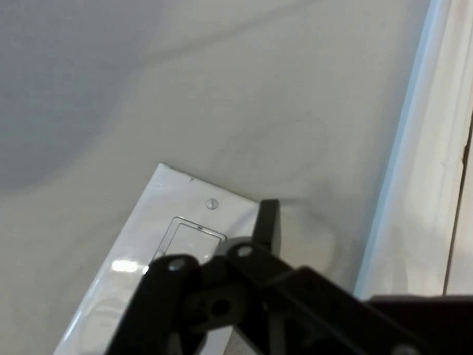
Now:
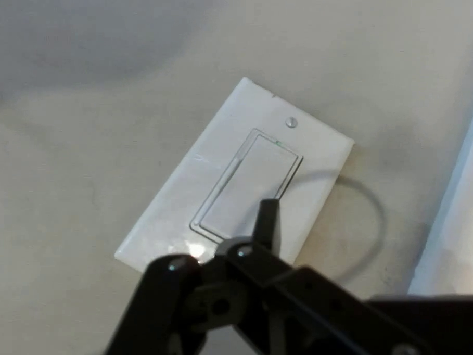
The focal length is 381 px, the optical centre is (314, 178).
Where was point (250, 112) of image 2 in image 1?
[168, 200]
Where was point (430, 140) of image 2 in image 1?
[348, 196]
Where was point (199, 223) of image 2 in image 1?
hidden
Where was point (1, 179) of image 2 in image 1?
out of view
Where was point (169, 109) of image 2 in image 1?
[84, 210]
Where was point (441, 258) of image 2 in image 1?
hidden
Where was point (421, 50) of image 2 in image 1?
[334, 107]
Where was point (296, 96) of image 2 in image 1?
[214, 174]
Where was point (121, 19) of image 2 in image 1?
[23, 122]
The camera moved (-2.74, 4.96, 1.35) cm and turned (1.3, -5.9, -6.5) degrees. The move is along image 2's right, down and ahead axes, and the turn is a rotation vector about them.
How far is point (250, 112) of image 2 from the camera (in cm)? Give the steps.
Same point in image 1: (168, 200)
Lens distortion: small
Corrected for the turn = (168, 200) rotated by (-1.3, 5.9, 6.5) degrees = (209, 194)
Disparity in y = 194 - 112 = 82 px
Pixels from centre = 194 - 178 = 16 px
Depth = (focal length * move down - pixels from centre * move ahead) / disparity = (381 * 4.96 - 16 * 1.35) / 82 = (1889.76 - 21.6) / 82 = 1868.16 / 82 = 22.8 cm
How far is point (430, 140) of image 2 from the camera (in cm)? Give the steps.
Same point in image 1: (348, 196)
Lens distortion: small
Corrected for the turn = (348, 196) rotated by (-1.3, 5.9, 6.5) degrees = (385, 211)
Disparity in y = 211 - 140 = 71 px
Pixels from centre = 211 - 178 = 33 px
Depth = (focal length * move down - pixels from centre * move ahead) / disparity = (381 * 4.96 - 33 * 1.35) / 71 = (1889.76 - 44.55) / 71 = 1845.21 / 71 = 26.0 cm
